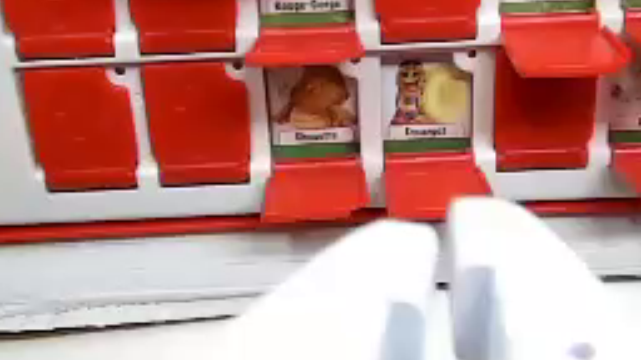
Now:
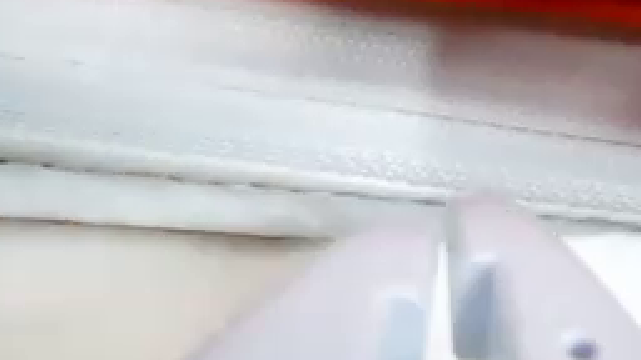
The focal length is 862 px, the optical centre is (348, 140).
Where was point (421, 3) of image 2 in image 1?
[282, 226]
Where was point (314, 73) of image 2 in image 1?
[252, 255]
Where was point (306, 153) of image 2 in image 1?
[254, 281]
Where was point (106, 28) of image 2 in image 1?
[185, 253]
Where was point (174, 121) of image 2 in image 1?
[210, 278]
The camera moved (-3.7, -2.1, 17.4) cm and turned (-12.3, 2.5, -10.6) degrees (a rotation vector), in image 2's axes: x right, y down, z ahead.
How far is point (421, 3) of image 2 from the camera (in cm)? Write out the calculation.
Match in image 1: (282, 226)
Lens distortion: small
Corrected for the turn = (282, 226) rotated by (12.3, -2.5, 10.6) degrees = (246, 24)
Disparity in x = 246 − 421 = -175 px
Pixels from centre = 246 − 348 = -102 px
Depth = (focal length × move right − pixels from centre × move ahead) ÷ disparity = (862 × (-3.7) − (-102) × 17.4) ÷ (-175) = (-3189.4 − (-1774.8)) ÷ (-175) = -1414.6 ÷ (-175) = 8.1 cm
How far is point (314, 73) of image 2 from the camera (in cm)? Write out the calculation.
Match in image 1: (252, 255)
Lens distortion: small
Corrected for the turn = (252, 255) rotated by (12.3, -2.5, 10.6) degrees = (212, 47)
Disparity in x = 212 − 314 = -102 px
Pixels from centre = 212 − 348 = -136 px
Depth = (focal length × move right − pixels from centre × move ahead) ÷ disparity = (862 × (-3.7) − (-136) × 17.4) ÷ (-102) = (-3189.4 − (-2366.4)) ÷ (-102) = -823 ÷ (-102) = 8.1 cm
